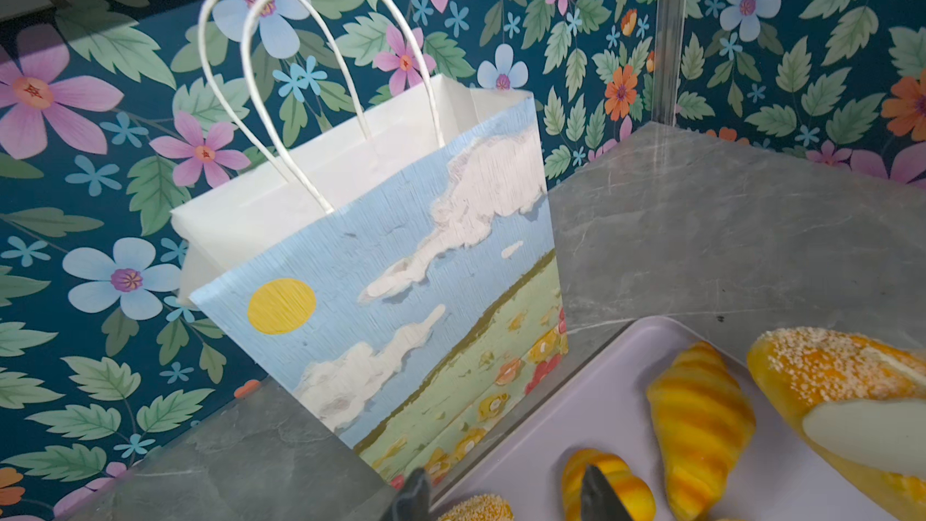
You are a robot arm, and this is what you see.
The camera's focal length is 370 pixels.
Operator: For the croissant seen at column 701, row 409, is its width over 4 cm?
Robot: yes
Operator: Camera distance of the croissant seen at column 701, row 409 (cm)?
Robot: 29.5 cm
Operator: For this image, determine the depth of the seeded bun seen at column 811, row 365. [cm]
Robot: 18.9 cm
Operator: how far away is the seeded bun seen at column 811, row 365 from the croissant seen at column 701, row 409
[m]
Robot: 0.121 m
